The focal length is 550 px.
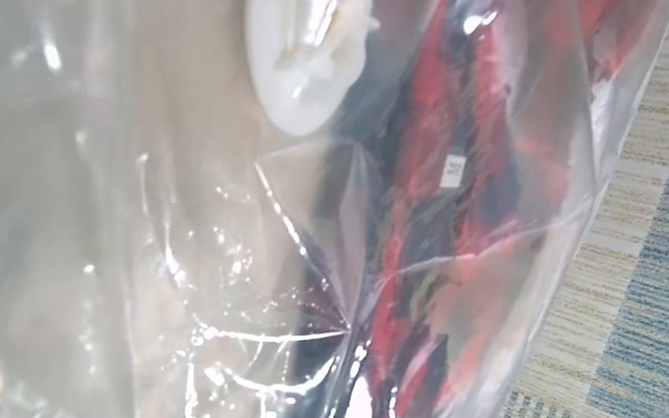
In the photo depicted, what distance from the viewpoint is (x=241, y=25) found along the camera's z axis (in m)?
0.114

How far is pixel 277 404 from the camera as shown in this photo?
166 mm

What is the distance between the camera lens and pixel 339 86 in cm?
14.9

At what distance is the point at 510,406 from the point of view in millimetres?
643

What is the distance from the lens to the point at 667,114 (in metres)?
0.575

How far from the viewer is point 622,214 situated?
59.2 cm

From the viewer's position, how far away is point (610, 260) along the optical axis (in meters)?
0.597

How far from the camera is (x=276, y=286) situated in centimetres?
15.1

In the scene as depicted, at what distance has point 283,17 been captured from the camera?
0.124 m
